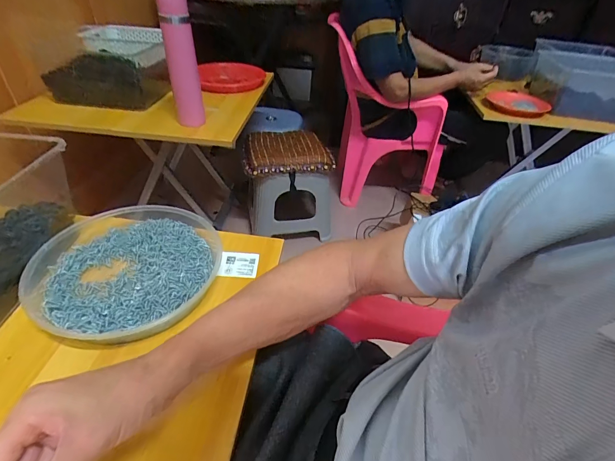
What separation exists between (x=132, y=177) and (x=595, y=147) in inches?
48.03

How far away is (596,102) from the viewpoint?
1.05 m

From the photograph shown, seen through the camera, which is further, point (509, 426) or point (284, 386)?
point (284, 386)

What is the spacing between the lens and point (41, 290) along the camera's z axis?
0.41 m

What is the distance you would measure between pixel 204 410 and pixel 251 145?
2.972 ft

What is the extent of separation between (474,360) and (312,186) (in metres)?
0.95

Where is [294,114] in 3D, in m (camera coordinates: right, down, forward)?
(-0.054, -0.495, 1.443)

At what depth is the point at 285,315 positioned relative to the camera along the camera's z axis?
353mm

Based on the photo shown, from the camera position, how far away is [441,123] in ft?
4.15

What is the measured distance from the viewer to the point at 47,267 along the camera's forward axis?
0.43 meters

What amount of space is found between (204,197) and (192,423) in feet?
4.04

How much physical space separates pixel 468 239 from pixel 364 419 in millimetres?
181

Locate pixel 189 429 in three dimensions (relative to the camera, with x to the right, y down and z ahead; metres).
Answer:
(-0.114, 0.192, 0.323)

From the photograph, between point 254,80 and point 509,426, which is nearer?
point 509,426

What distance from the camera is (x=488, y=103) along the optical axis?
1166 millimetres

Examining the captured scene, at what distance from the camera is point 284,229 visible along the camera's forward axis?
1.24 meters

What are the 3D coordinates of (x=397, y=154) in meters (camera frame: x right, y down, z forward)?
(0.388, -0.328, 1.445)

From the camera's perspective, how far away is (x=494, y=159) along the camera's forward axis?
151.8cm

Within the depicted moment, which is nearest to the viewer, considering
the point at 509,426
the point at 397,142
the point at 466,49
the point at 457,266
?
the point at 509,426

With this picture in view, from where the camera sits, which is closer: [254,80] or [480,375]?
[480,375]

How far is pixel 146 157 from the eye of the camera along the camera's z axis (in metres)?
1.09

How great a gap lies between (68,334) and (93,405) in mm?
160

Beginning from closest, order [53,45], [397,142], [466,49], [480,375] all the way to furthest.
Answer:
[480,375] → [53,45] → [397,142] → [466,49]
